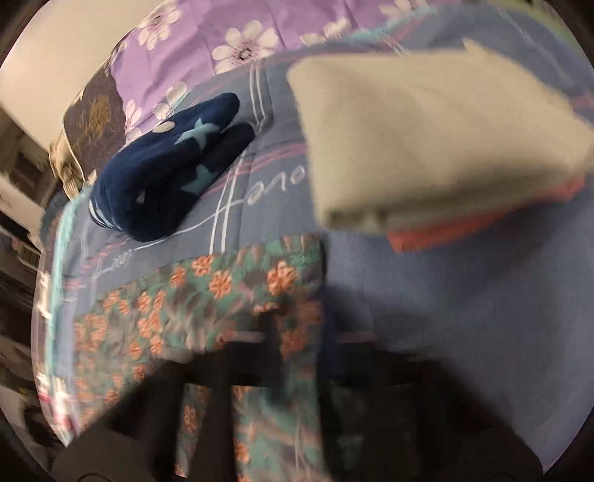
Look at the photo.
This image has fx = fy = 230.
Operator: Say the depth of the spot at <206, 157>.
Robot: 22.6 centimeters
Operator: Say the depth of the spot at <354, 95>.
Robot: 8.3 centimeters
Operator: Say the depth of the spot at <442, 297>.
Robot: 9.2 centimeters
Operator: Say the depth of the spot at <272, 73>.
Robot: 35.3 centimeters
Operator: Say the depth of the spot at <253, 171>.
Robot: 19.8 centimeters
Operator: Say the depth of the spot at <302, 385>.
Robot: 9.2 centimeters
